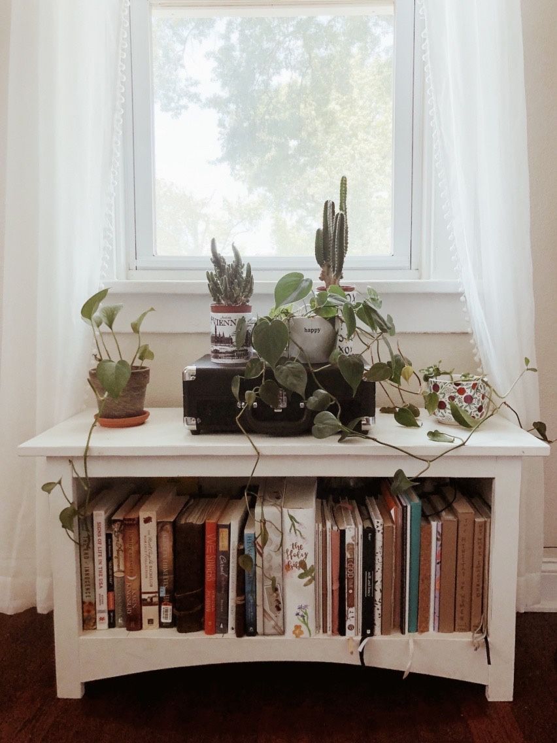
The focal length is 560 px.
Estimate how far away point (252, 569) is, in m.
1.120
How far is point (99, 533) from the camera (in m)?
1.145
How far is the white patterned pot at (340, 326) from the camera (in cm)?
114.4
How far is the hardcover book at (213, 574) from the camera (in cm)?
112.3
